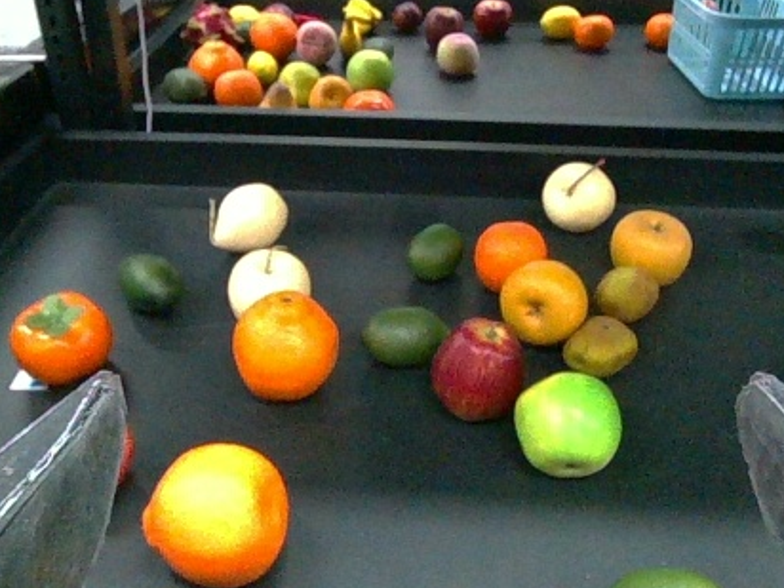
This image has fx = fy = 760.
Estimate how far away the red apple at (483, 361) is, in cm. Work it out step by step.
Physical size ≈ 8.8 cm
Endpoints: (456, 415), (502, 325)
Size in the image = √((502 - 456)² + (415 - 325)²) = 101 px
Depth = focal length · physical size / size in the image = 760 · 8.8 / 101 = 66.2 cm
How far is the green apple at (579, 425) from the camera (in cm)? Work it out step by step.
Physical size ≈ 8.5 cm
Endpoints: (514, 425), (623, 425)
Size in the image = 623 - 514 = 109 px
Depth = focal length · physical size / size in the image = 760 · 8.5 / 109 = 59.3 cm
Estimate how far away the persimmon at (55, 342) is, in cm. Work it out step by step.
Physical size ≈ 8.4 cm
Endpoints: (22, 365), (103, 311)
Size in the image = √((103 - 22)² + (365 - 311)²) = 97 px
Depth = focal length · physical size / size in the image = 760 · 8.4 / 97 = 65.8 cm
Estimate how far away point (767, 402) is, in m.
0.095
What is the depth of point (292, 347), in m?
0.654
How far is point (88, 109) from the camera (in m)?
1.046
